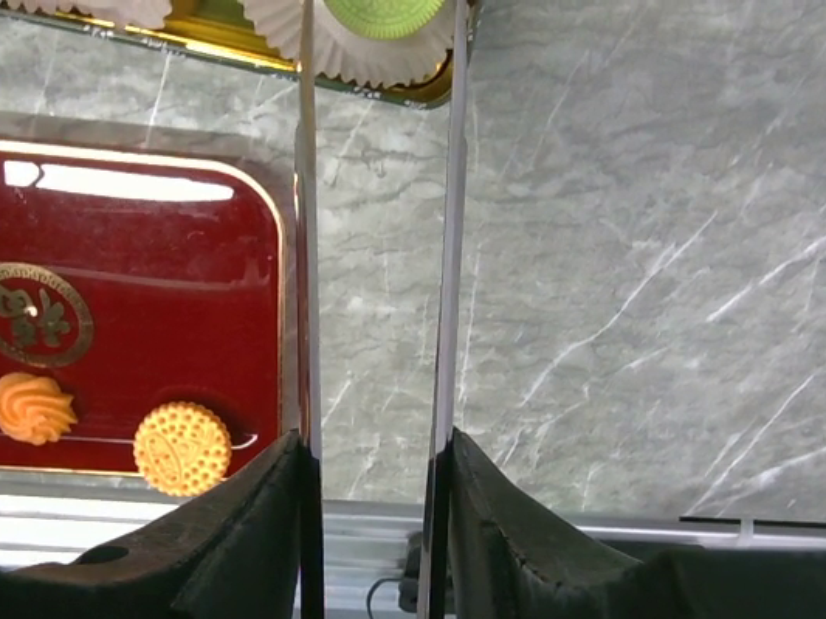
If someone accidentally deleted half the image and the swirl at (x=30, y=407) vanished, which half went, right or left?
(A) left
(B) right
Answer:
A
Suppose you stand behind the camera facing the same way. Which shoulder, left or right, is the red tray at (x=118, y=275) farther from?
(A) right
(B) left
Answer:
A
